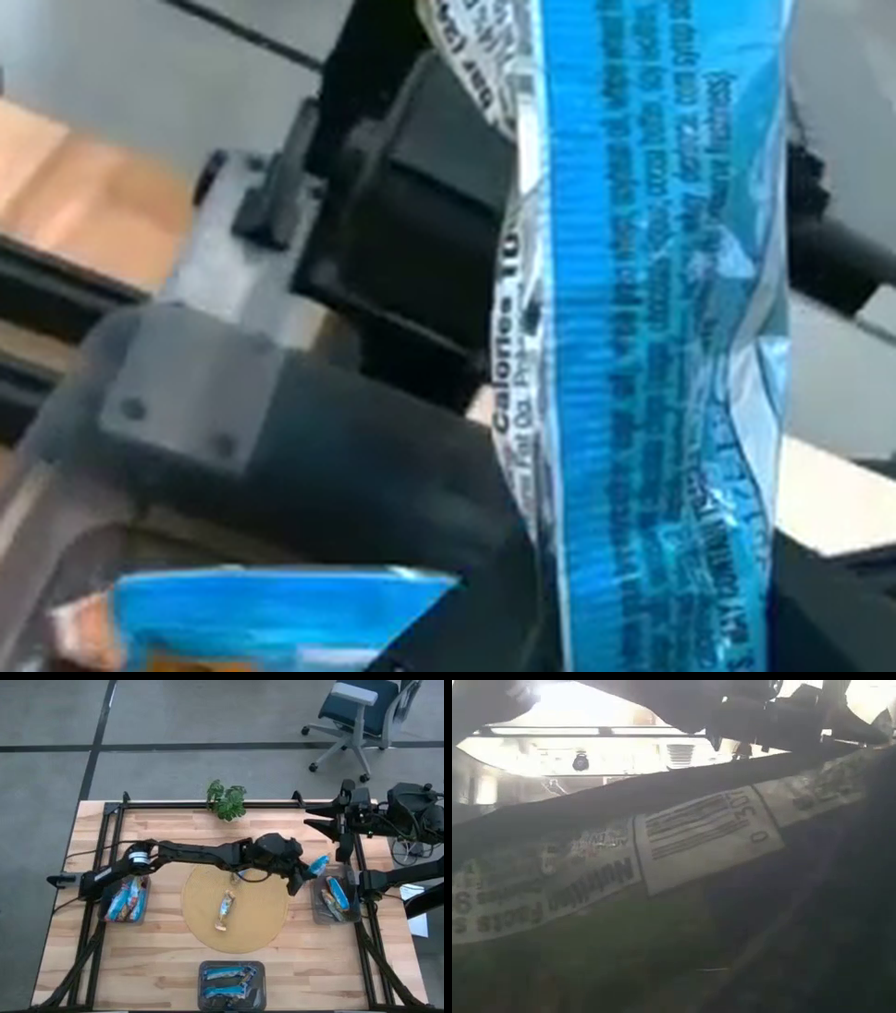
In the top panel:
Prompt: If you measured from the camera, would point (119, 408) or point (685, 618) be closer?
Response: That would be point (685, 618).

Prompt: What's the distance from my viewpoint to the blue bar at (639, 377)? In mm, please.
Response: 82 mm.

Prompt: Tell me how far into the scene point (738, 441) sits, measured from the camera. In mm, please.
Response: I'd say 85 mm.

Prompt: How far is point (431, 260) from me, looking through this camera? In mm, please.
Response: Approximately 284 mm.

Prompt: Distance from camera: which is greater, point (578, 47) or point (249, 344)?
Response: That's point (249, 344).

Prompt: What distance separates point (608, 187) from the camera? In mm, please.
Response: Around 82 mm.

